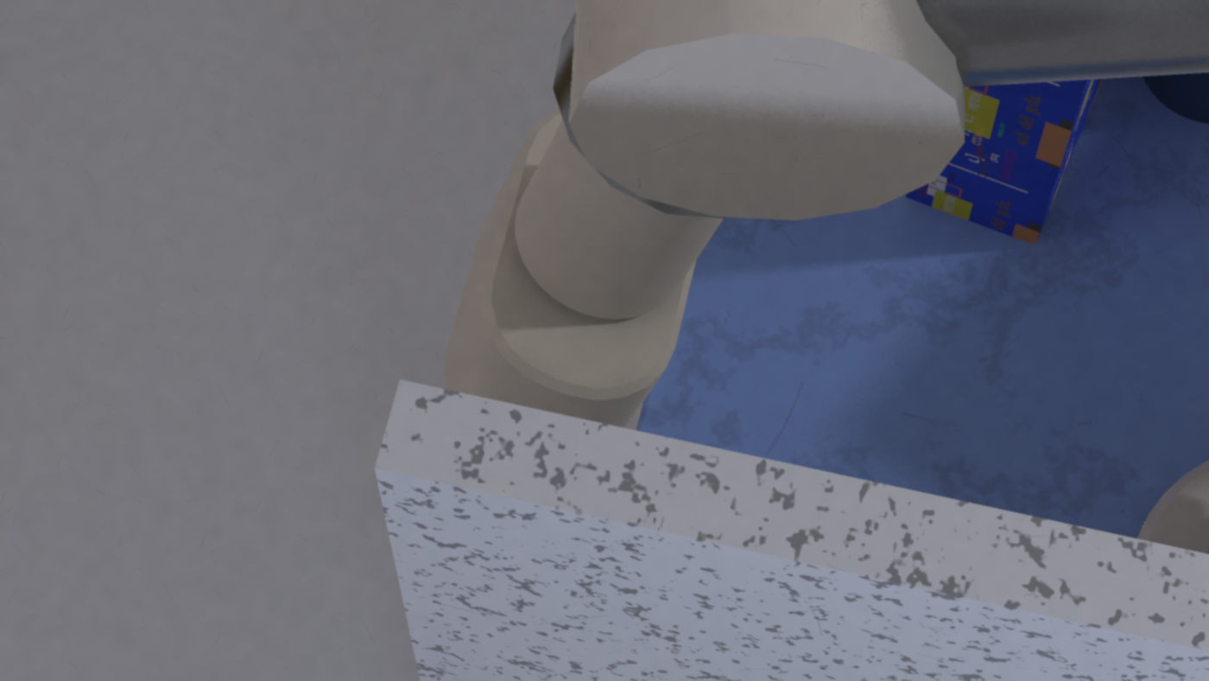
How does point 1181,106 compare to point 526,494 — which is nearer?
point 526,494

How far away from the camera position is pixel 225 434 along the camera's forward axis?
80.75 inches

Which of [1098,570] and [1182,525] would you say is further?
[1182,525]

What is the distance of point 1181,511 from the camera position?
1031 millimetres

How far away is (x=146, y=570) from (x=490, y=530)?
1.46 meters

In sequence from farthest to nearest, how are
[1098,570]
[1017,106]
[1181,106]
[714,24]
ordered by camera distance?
1. [1181,106]
2. [1017,106]
3. [714,24]
4. [1098,570]

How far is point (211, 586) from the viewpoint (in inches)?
78.89

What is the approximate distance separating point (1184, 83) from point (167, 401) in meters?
1.10

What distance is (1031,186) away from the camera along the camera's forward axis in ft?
3.52

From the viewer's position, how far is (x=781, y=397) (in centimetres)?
108.8

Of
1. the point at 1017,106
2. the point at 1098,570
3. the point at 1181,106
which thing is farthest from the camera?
the point at 1181,106

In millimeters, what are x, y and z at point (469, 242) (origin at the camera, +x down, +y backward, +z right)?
(-74, -2113, -102)

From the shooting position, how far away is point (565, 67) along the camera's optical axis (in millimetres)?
716

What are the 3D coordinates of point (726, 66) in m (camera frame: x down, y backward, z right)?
(-0.061, -0.628, 0.027)

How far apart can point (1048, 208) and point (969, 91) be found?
93 mm

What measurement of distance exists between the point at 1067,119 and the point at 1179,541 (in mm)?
159

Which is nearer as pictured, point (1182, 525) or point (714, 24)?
point (714, 24)

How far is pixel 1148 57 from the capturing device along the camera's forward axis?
62.9 cm

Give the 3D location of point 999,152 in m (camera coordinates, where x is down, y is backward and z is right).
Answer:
(-0.071, -1.060, 0.149)

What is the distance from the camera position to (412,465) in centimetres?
56.8

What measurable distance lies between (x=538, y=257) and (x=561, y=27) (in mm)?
1424

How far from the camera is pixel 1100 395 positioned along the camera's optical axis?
108.8 cm

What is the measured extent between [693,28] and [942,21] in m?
0.06
